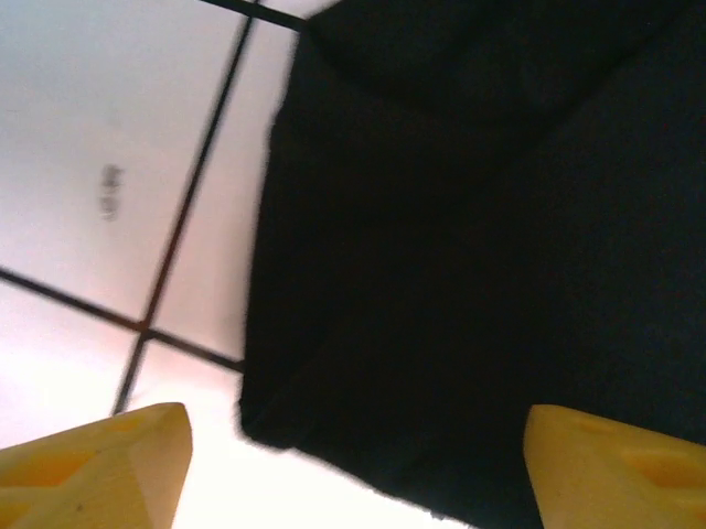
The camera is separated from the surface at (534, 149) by 116 millimetres.
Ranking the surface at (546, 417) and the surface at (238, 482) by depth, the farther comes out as the surface at (238, 482).
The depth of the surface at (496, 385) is 117 millimetres.
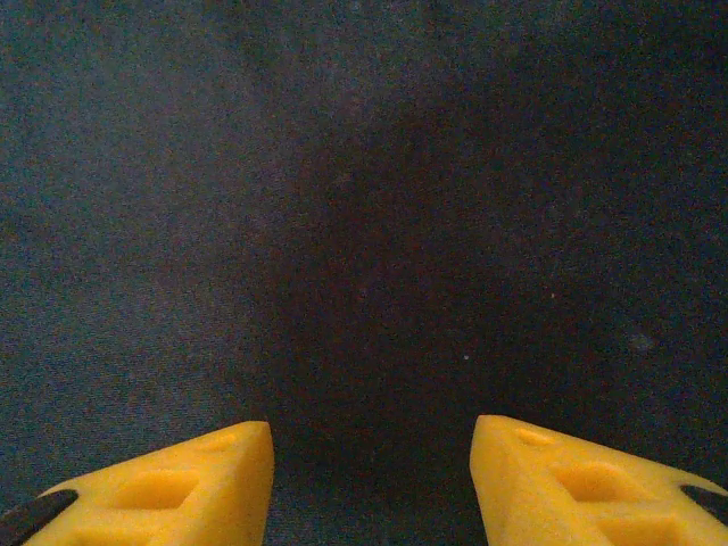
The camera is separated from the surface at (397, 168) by 106 millimetres.
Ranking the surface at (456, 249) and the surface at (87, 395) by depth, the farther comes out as the surface at (87, 395).
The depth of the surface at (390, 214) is 106 millimetres.
